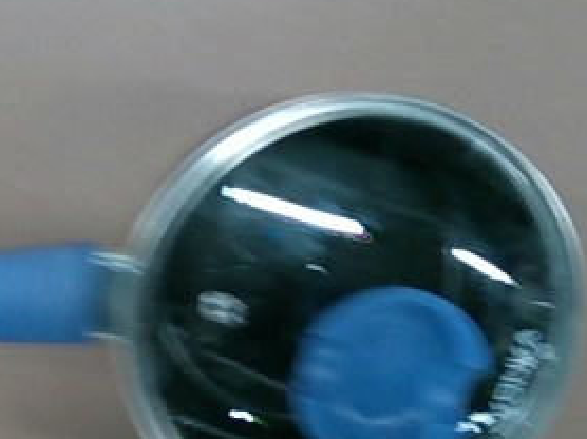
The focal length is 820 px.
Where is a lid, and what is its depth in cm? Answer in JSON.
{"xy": [349, 313], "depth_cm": 25.6}
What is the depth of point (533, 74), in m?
0.37
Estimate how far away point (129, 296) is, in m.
0.29
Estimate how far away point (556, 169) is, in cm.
38.2
